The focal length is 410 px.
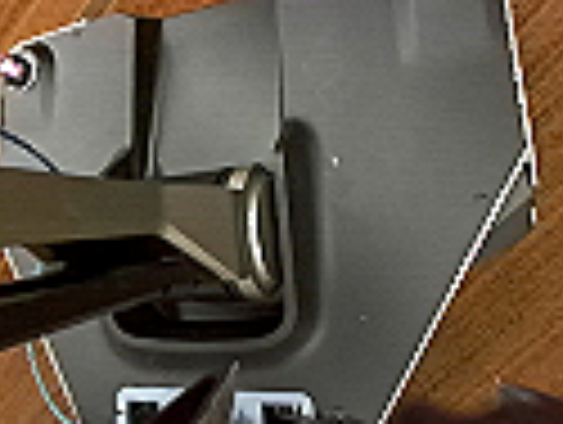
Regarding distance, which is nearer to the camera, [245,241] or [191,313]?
[245,241]

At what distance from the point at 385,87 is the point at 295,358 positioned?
0.278m

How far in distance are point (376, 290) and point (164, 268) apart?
0.648 ft

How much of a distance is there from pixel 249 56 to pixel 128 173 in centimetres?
20.9

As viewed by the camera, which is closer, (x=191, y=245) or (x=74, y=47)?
(x=191, y=245)

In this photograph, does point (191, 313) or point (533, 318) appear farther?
point (533, 318)

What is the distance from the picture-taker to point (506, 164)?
0.361m

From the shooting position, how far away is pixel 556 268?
524 millimetres

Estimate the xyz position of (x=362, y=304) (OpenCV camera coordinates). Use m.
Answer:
(0.076, 0.086, 0.375)

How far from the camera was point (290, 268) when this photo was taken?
0.379m

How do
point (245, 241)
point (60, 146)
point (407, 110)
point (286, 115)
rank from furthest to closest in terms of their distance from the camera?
1. point (60, 146)
2. point (286, 115)
3. point (407, 110)
4. point (245, 241)

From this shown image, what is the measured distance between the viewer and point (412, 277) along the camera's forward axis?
36.8 centimetres

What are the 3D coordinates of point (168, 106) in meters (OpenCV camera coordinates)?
(-0.148, -0.140, 0.544)

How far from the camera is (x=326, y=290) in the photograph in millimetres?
386

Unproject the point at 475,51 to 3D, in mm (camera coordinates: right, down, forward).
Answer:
(187, -154, 383)

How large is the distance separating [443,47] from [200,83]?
0.300 m

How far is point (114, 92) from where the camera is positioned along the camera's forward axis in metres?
0.529

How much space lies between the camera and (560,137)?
480 mm

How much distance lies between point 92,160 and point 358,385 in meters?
0.413

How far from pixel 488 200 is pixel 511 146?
0.186 feet

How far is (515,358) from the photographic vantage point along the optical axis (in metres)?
0.584

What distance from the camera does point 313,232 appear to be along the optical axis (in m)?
0.399

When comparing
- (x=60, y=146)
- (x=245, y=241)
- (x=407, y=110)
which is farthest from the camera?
(x=60, y=146)
